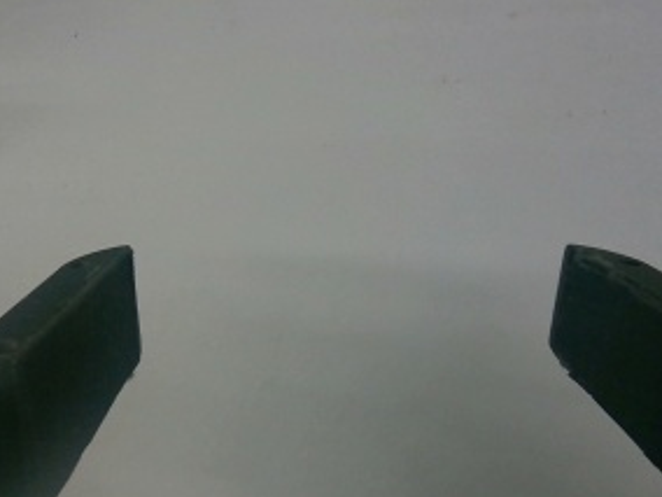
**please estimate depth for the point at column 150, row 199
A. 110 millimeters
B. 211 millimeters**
B

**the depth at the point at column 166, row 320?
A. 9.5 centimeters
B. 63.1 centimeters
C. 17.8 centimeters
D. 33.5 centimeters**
C

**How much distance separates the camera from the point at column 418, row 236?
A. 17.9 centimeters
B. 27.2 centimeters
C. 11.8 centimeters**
A

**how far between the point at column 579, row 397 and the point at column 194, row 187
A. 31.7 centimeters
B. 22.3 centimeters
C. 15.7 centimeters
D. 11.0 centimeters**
C

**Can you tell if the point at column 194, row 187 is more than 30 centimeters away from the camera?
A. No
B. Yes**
A

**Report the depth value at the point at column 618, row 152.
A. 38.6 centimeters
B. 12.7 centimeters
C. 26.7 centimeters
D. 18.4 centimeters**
D

